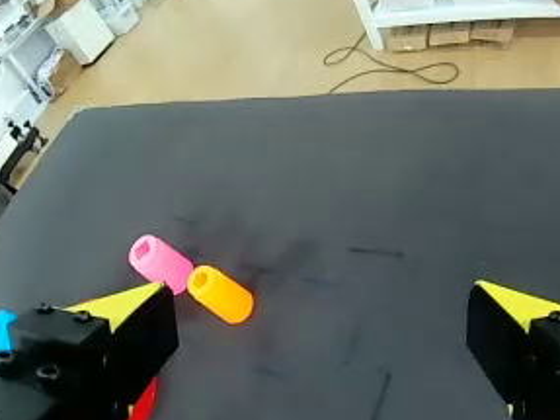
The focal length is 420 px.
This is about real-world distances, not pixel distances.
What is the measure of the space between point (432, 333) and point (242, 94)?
1818 mm

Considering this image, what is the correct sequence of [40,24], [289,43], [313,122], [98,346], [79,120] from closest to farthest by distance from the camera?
[98,346], [313,122], [79,120], [289,43], [40,24]

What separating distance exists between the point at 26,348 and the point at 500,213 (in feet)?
0.99

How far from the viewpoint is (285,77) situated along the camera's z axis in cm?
185.2

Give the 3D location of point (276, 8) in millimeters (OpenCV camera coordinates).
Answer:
(-49, -1241, 2356)

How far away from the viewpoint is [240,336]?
1.093ft

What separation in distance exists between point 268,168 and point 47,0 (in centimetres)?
408.6

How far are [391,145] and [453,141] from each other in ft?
0.19

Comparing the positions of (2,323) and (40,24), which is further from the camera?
(40,24)

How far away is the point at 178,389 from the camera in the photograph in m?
0.33

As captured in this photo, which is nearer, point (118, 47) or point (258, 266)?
point (258, 266)

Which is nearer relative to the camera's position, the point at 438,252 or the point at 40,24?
the point at 438,252

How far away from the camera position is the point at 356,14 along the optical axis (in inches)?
74.51

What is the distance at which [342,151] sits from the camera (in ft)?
1.29

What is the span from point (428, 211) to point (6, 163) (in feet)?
10.27

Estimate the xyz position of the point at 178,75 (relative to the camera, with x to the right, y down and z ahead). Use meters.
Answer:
(-0.650, -0.816, 2.429)

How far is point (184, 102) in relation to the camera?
601 mm

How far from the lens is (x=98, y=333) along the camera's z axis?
0.275 feet

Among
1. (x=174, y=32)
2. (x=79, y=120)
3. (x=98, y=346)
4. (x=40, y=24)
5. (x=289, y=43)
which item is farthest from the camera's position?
(x=40, y=24)

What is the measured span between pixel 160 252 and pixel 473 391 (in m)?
0.28

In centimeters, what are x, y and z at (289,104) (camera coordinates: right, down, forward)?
(1.0, -12.3, 47.5)

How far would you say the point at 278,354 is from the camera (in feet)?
1.01

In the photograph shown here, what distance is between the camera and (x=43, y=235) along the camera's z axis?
0.59 meters
